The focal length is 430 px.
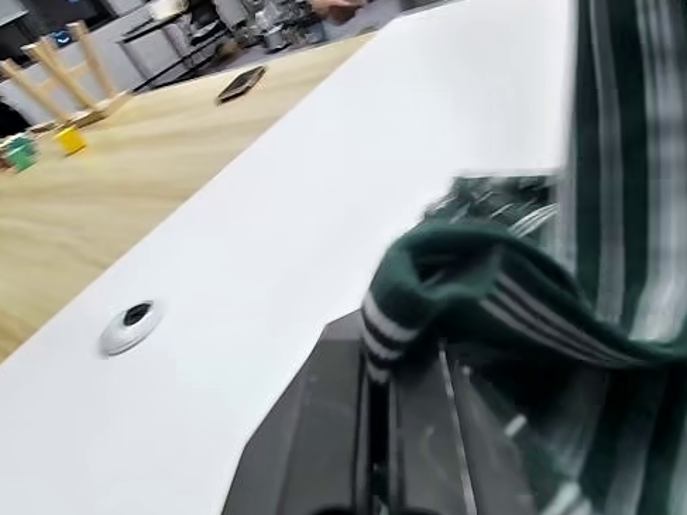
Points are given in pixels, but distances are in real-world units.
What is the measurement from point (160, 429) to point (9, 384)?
18.7 centimetres

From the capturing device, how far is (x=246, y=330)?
0.938 ft

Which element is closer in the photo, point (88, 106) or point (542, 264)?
point (542, 264)

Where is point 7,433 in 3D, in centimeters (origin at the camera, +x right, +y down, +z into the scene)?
(-23.4, 12.4, 30.6)

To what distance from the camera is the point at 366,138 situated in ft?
1.403

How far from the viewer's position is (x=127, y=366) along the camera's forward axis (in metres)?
0.307

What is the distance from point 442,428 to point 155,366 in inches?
10.99

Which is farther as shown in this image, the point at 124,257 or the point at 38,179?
the point at 38,179

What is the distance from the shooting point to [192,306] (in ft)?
1.078

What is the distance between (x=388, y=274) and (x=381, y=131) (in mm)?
378

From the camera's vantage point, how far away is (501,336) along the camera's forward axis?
84 mm

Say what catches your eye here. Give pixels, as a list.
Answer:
- wooden tabletop (88,205)

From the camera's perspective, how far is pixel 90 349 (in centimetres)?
34.2

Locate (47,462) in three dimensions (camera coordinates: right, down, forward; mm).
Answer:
(-184, 127, 270)

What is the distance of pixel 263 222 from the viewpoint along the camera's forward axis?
38.2cm

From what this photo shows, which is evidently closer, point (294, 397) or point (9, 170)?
point (294, 397)

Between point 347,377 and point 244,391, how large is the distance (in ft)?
0.644

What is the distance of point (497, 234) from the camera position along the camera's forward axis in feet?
0.249
